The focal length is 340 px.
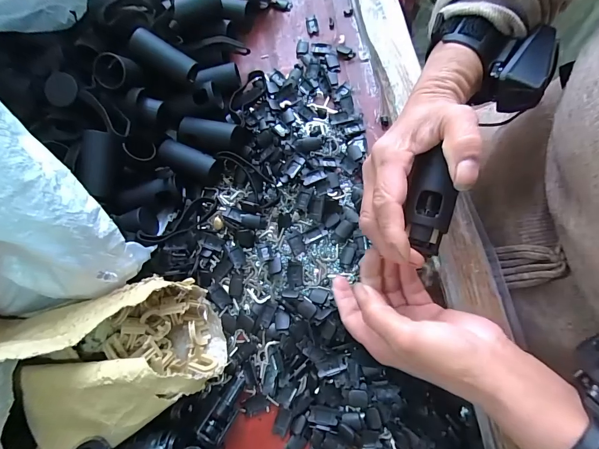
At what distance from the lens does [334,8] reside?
0.42 m

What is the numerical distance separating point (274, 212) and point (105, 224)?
0.489 feet

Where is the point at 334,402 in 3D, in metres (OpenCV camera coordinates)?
(0.029, 0.150, 0.289)

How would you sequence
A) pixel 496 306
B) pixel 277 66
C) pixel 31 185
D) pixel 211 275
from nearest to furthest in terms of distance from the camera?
1. pixel 31 185
2. pixel 496 306
3. pixel 211 275
4. pixel 277 66

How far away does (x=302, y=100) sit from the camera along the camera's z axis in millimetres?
381

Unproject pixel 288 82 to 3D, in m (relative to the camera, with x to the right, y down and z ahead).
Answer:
(-0.012, -0.159, 0.387)

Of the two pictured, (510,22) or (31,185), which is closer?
(31,185)

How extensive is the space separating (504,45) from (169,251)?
34.3 cm

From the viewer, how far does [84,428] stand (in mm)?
263

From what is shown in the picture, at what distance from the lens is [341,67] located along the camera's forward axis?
393 mm

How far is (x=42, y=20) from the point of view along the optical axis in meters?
0.34

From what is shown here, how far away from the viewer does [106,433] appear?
26.5cm

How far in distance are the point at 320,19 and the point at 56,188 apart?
0.34 meters

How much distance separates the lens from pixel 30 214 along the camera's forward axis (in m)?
0.22

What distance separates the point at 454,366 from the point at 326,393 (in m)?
0.13

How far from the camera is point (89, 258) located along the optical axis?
0.26 meters

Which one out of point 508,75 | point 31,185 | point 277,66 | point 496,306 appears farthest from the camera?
point 277,66

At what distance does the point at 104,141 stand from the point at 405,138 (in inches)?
10.60

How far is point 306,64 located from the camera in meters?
0.40

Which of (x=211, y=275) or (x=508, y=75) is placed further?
(x=211, y=275)

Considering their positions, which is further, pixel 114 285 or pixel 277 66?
pixel 277 66

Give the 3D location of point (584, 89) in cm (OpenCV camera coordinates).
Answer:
(16.1, -7.6, 19.4)

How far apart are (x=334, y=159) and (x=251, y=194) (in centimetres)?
9.2
